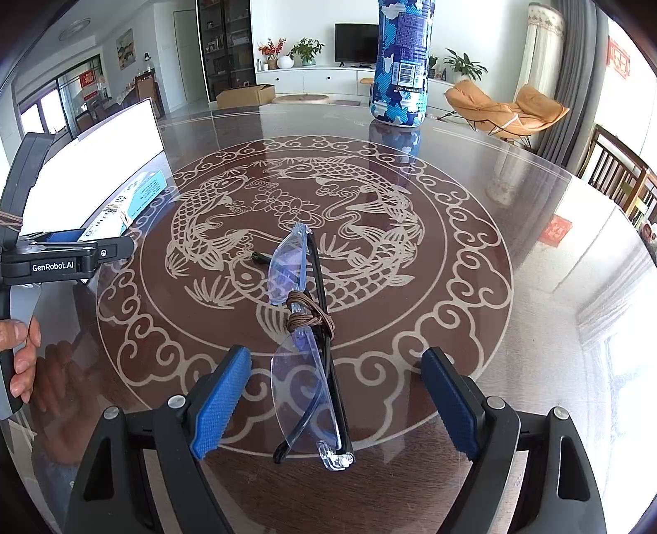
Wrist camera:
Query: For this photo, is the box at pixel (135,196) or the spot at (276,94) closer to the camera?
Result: The box at pixel (135,196).
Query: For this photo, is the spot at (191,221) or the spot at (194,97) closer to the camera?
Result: the spot at (191,221)
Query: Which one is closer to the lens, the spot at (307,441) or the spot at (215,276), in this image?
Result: The spot at (307,441) is closer to the camera.
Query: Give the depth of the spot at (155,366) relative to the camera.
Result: 11.1 centimeters, roughly.
